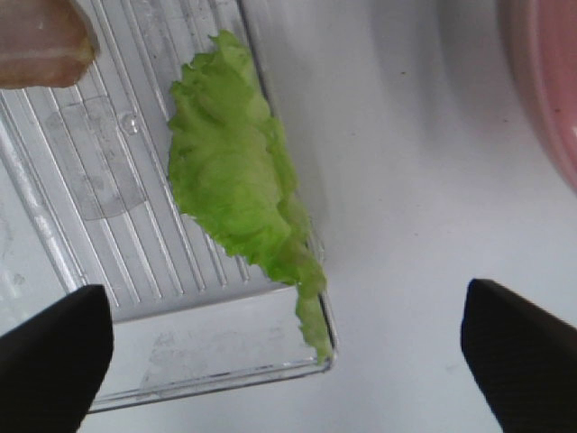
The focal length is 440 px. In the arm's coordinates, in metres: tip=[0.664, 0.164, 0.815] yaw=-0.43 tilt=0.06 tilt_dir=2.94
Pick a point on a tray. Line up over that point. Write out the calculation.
Tray: pixel (81, 170)
Where the gripper would land: (292, 237)
Offset right in the image ≈ -0.097 m
Offset up in the image ≈ 0.008 m
Image right, in the arm's axes = (cos(yaw), sin(yaw)) = (cos(-0.43), sin(-0.43)) = (0.909, -0.417)
Image up, in the arm's axes = (-sin(yaw), cos(yaw)) = (0.417, 0.909)
Move = offset right × image right + offset up × image up = -0.097 × (0.909, -0.417) + 0.008 × (0.417, 0.909) = (-0.085, 0.048) m
New position = tip + move = (0.664, 0.164) + (-0.085, 0.048) = (0.579, 0.212) m
Distance to move = √((-0.085)² + 0.048²) = 0.098 m
Lined up to begin with (within 0.02 m)? 0.098 ≥ 0.02, so no
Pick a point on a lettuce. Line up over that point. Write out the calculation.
Lettuce: pixel (231, 170)
Where the gripper would land: (292, 237)
Offset right in the image ≈ -0.027 m
Offset up in the image ≈ 0.015 m
Image right, in the arm's axes = (cos(yaw), sin(yaw)) = (cos(-0.43), sin(-0.43)) = (0.909, -0.417)
Image up, in the arm's axes = (-sin(yaw), cos(yaw)) = (0.417, 0.909)
Move = offset right × image right + offset up × image up = -0.027 × (0.909, -0.417) + 0.015 × (0.417, 0.909) = (-0.018, 0.025) m
New position = tip + move = (0.664, 0.164) + (-0.018, 0.025) = (0.646, 0.189) m
Distance to move = √((-0.018)² + 0.025²) = 0.031 m
Lined up to begin with (within 0.02 m)? 0.031 ≥ 0.02, so no
